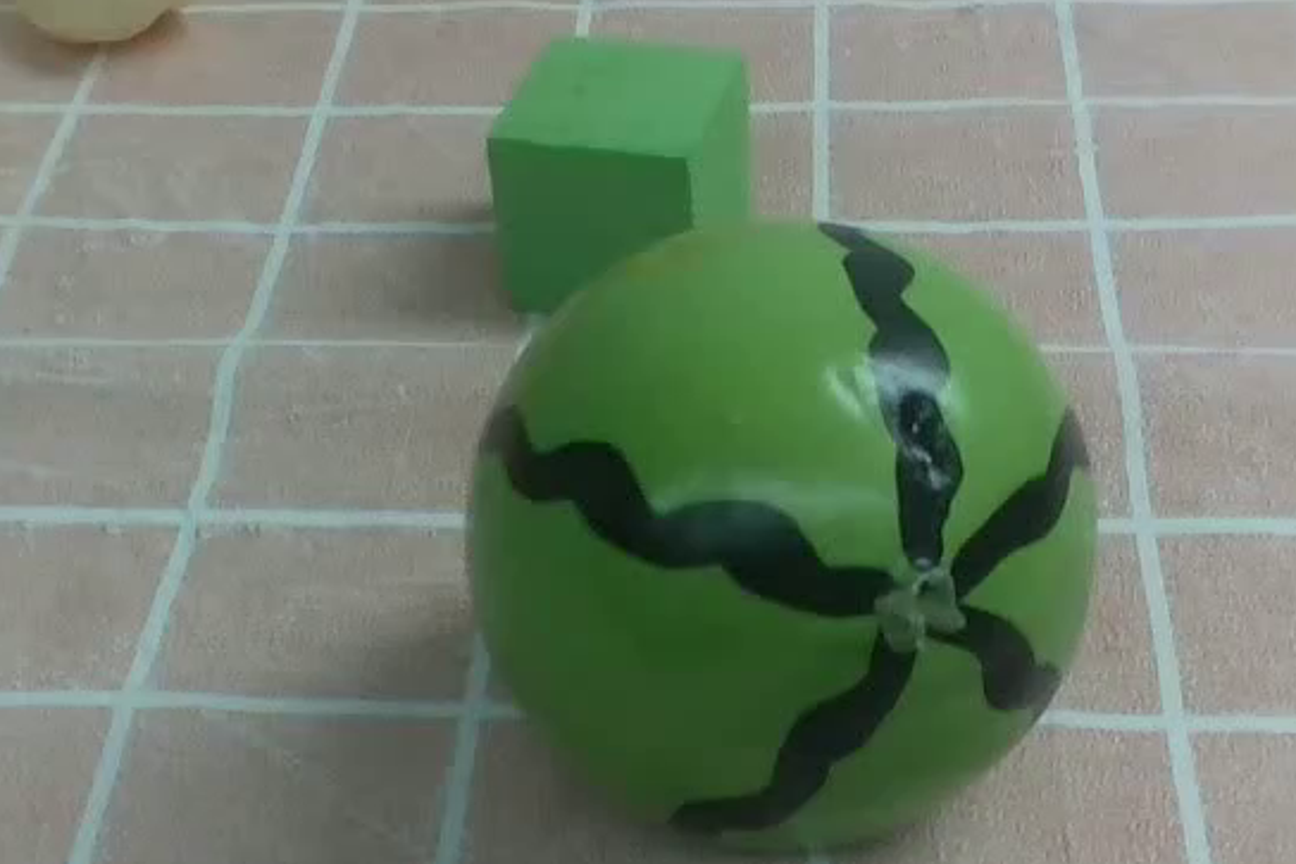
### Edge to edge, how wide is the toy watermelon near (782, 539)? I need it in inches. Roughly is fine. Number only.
3

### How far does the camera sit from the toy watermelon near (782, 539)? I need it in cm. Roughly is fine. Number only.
23

